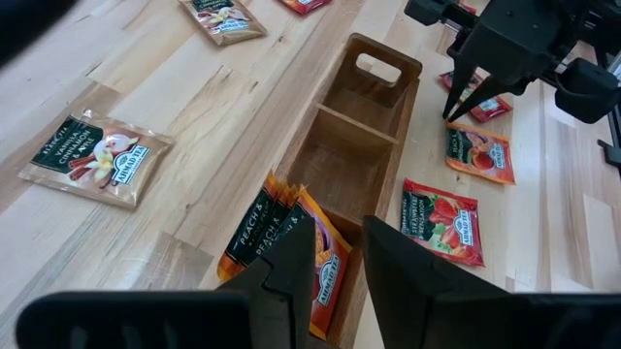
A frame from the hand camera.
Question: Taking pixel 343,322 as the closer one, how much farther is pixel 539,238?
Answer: Pixel 539,238 is farther by 12.1 centimeters.

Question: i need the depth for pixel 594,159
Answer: 37.0 centimeters or so.

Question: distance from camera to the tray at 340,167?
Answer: Approximately 26.9 centimeters.

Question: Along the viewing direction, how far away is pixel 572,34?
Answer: 22.3 centimeters.

